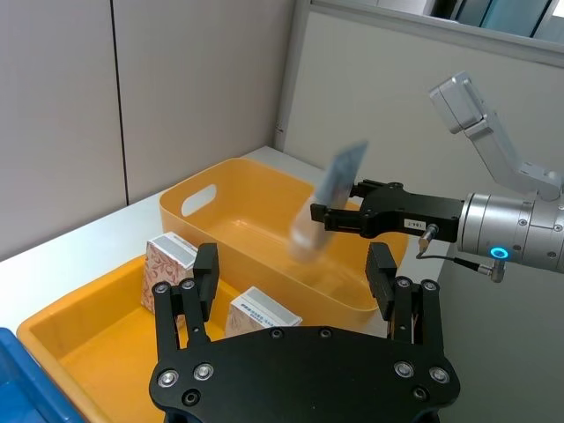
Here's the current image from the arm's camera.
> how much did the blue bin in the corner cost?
there's no way to tell its price from the photo.
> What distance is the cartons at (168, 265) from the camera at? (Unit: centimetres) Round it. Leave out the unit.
38
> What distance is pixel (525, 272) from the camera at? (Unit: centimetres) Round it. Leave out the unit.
69
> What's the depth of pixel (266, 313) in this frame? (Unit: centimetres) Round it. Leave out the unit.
33
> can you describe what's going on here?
a black gripper in the foreground reaches toward orange bins on a white surface, with a couple of small boxes by its fingers. on the right, another robot arm holds a blurry pale item over the farther bin. there's a bit of a blue bin at the lower left and plain panels behind everything.
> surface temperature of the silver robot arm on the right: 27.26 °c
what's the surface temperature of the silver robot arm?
27.26 °c
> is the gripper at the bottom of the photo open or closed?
it's open, with its two fingers spread apart.
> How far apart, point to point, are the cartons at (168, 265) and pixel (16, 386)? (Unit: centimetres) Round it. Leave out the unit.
18
